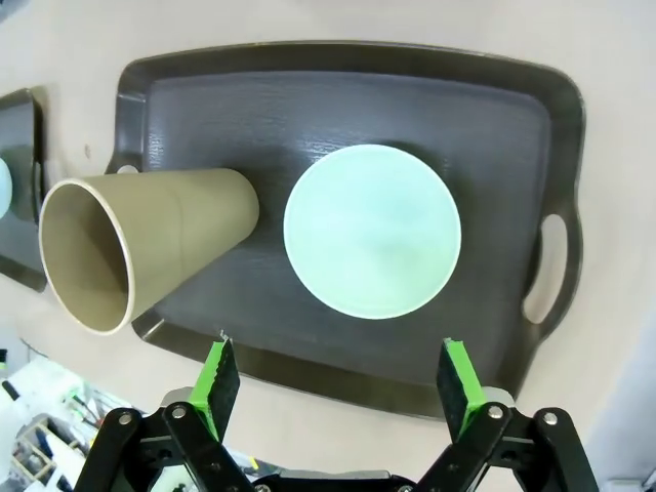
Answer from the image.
Q: Would a 0.26 m gap between the fingers be too small for the mint green bowl at (370, 231)?
A: no
Q: depth check: moving the mint green bowl at (370, 231) to the taupe-brown cup, does it go closer to the camera or farther from it?
A: closer
Q: With the taupe-brown cup as the reference, is the mint green bowl at (370, 231) to its left or right in the image?
A: right
